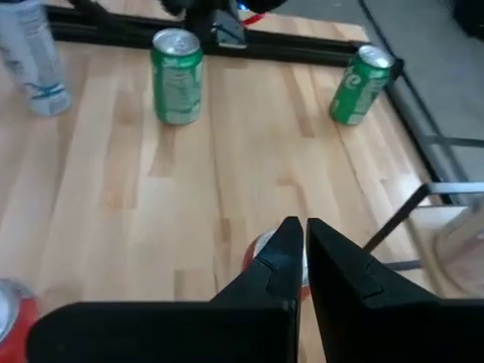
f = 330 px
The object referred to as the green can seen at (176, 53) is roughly 13 centimetres long.
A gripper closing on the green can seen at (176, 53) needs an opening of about 6 centimetres.
